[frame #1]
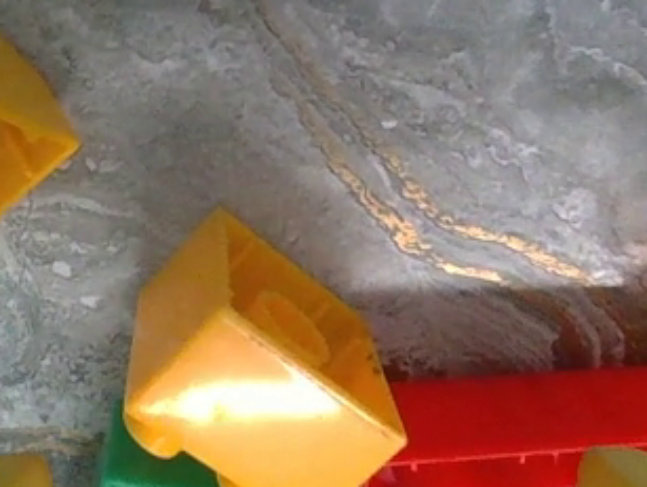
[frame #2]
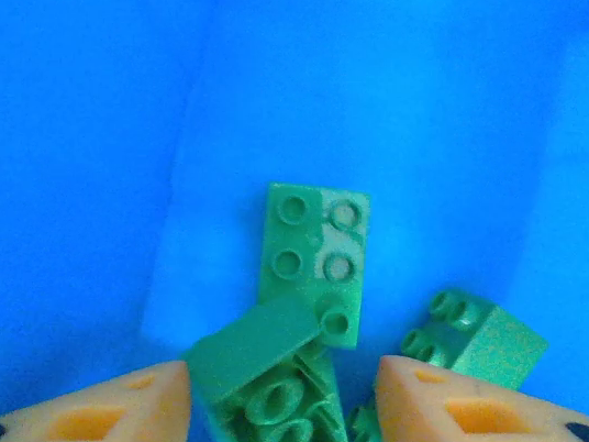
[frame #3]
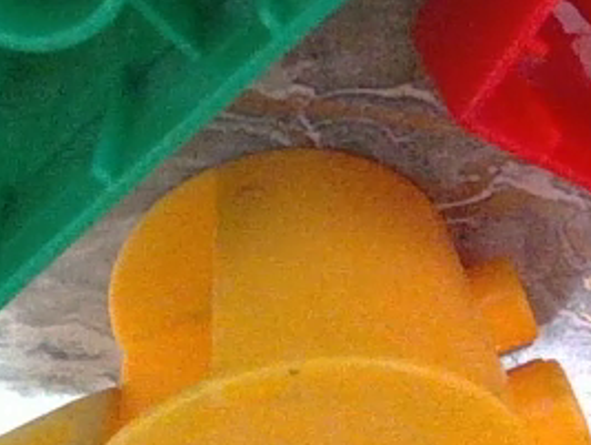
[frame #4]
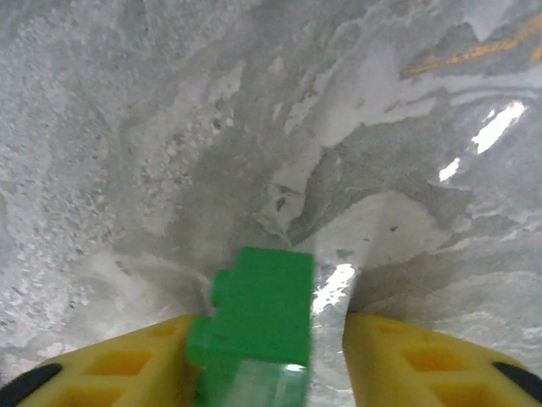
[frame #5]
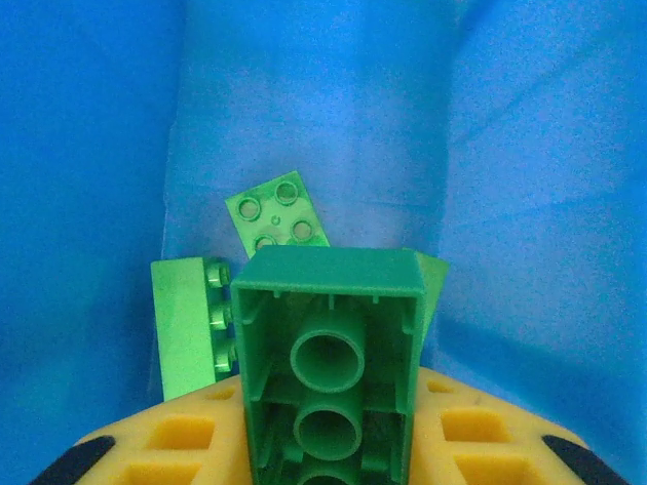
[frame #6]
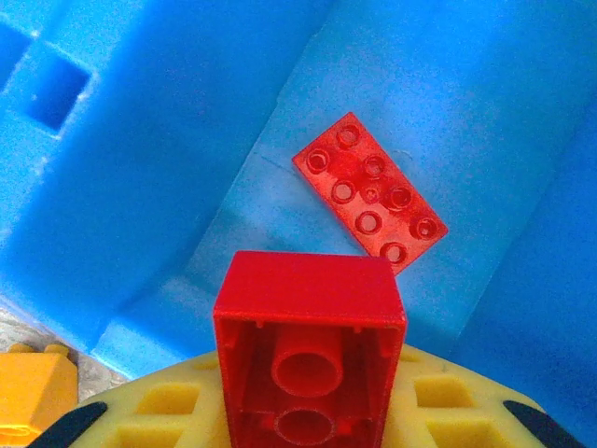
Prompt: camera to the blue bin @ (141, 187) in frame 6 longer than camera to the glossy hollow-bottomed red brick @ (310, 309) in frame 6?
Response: yes

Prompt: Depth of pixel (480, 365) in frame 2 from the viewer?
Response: That's 12.1 cm.

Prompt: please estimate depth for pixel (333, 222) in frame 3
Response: The camera is 7.7 cm from pixel (333, 222) in frame 3.

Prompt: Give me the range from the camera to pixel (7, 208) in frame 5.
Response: Looks like 8.9 cm.

